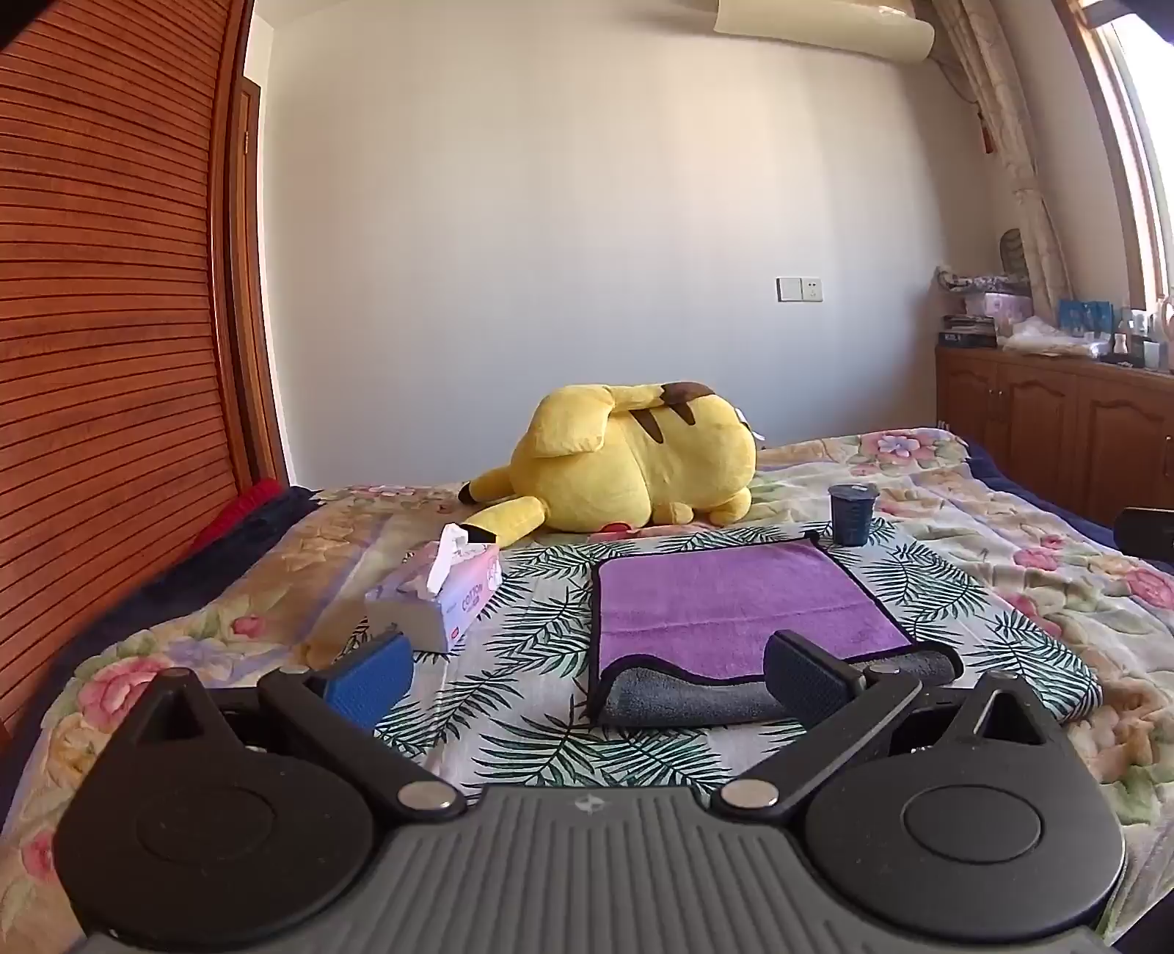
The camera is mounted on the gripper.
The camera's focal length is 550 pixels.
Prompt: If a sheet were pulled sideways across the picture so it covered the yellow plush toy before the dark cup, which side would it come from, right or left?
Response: Left

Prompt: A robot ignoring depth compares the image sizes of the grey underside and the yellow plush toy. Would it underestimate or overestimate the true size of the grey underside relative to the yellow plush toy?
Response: Overestimate

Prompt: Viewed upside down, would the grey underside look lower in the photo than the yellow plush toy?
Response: No

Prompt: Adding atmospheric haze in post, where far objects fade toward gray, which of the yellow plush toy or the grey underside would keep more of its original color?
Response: The grey underside

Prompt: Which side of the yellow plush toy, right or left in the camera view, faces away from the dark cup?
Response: Left

